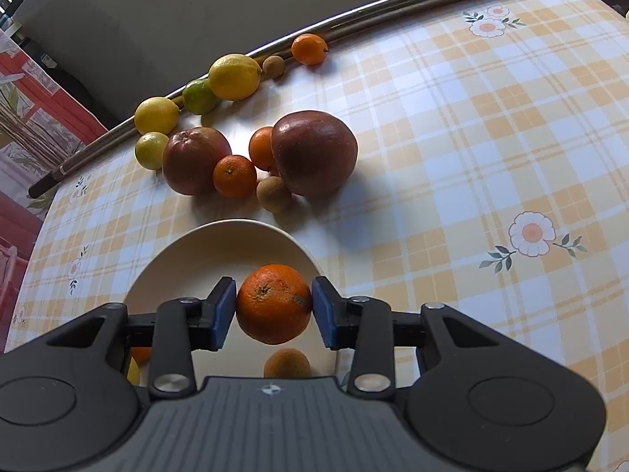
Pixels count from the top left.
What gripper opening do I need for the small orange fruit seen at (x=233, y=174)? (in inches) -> Roughly 1.5 in
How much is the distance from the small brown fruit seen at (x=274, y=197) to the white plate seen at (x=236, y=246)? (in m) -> Roughly 0.047 m
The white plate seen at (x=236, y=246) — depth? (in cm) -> Roughly 25.7 cm
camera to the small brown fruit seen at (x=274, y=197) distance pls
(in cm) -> Roughly 26.0 cm
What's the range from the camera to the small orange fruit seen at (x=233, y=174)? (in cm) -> Roughly 28.4 cm
